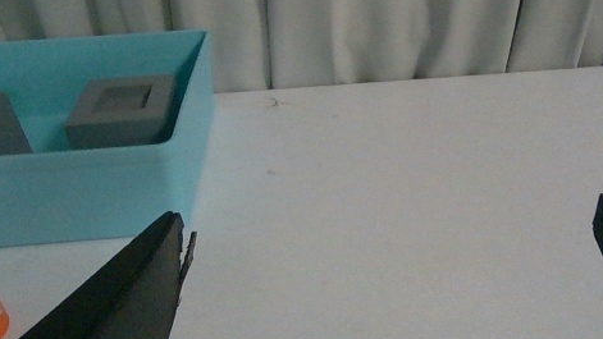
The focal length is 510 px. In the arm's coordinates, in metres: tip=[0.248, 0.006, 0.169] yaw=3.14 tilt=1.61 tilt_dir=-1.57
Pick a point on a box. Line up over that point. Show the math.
Box: pixel (58, 207)
Where the gripper would land: below the picture
Offset right in the picture ≈ -0.245 m
Offset up in the picture ≈ 0.264 m
Picture right, in the arm's axes = (cos(yaw), sin(yaw)) = (cos(3.14), sin(3.14)) = (-1.000, 0.002)
Picture up, in the arm's axes = (-sin(yaw), cos(yaw)) = (-0.002, -1.000)
Move = offset right × picture right + offset up × picture up = -0.245 × (-1.000, 0.002) + 0.264 × (-0.002, -1.000) = (0.244, -0.264) m
Goal = tip + move = (0.248, 0.006) + (0.244, -0.264) = (0.492, -0.258) m
Distance to move = √(0.244² + (-0.264)²) = 0.359 m
Lined up already (within 0.02 m)? 0.359 ≥ 0.02, so no
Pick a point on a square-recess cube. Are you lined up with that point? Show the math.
Square-recess cube: pixel (117, 111)
Where the gripper would land: below the picture
Offset right in the picture ≈ -0.216 m
Offset up in the picture ≈ 0.349 m
Picture right, in the arm's axes = (cos(yaw), sin(yaw)) = (cos(3.14), sin(3.14)) = (-1.000, 0.002)
Picture up, in the arm's axes = (-sin(yaw), cos(yaw)) = (-0.002, -1.000)
Move = offset right × picture right + offset up × picture up = -0.216 × (-1.000, 0.002) + 0.349 × (-0.002, -1.000) = (0.215, -0.349) m
Goal = tip + move = (0.248, 0.006) + (0.215, -0.349) = (0.463, -0.343) m
Distance to move = √(0.215² + (-0.349)²) = 0.410 m
Lined up (within 0.02 m)? 0.410 ≥ 0.02, so no
